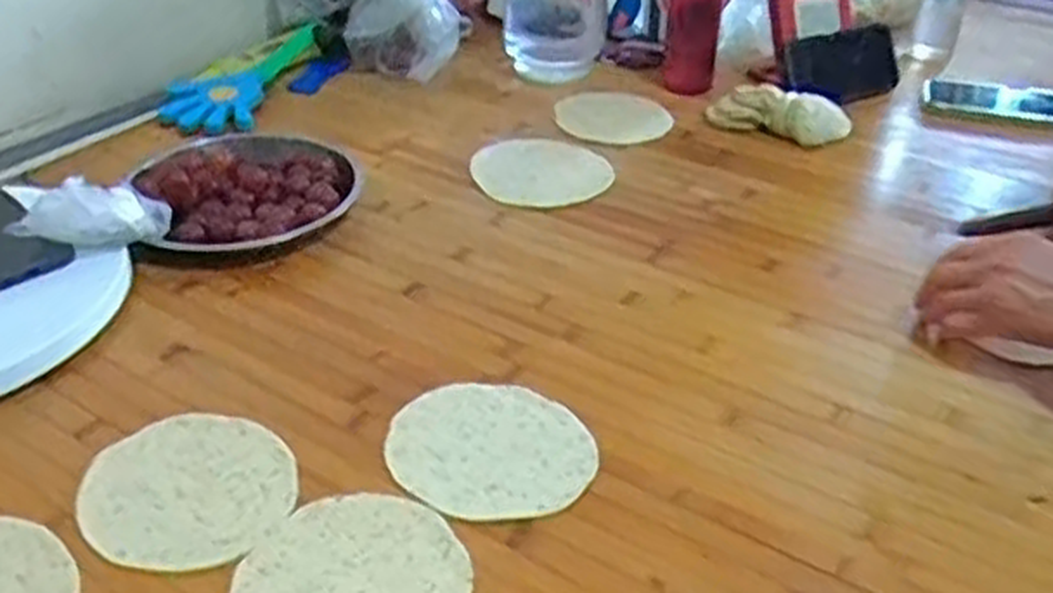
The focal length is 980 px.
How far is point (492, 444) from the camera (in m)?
0.65
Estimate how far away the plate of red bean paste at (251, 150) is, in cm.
91.5
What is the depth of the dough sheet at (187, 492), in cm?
61.5
